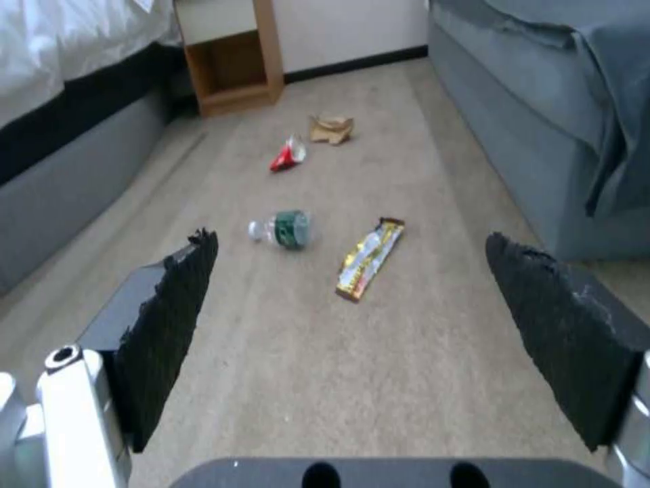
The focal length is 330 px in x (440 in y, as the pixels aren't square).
Along the camera's viewing axis, pixel (272, 117) is 1.526 m out.
Pixel (488, 28) lies at roughly 0.785 m from the camera.
Along the camera's viewing axis, pixel (226, 81) is 1.884 m out.
Pixel (604, 84) has a depth from the camera of 0.428 m.
Weighing pixel (187, 130) against pixel (572, 405) for camera distance, the nearer is pixel (572, 405).
